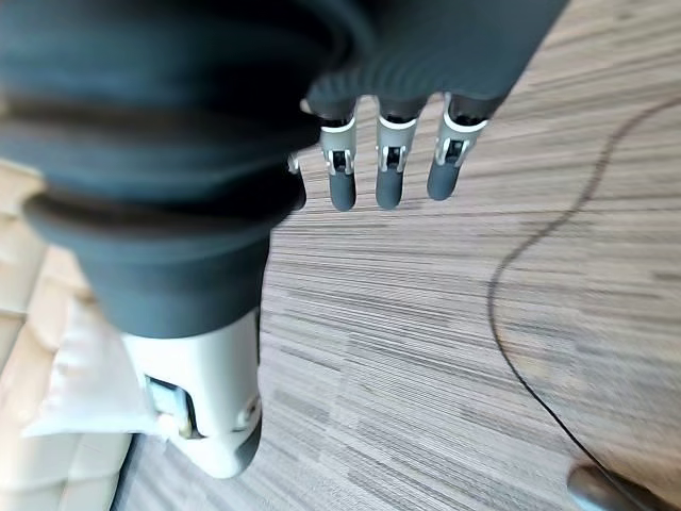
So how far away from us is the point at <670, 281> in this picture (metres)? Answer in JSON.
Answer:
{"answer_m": 0.483}
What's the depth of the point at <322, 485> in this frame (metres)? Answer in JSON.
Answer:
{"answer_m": 0.754}
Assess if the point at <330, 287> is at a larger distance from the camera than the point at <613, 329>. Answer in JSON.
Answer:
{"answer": true}
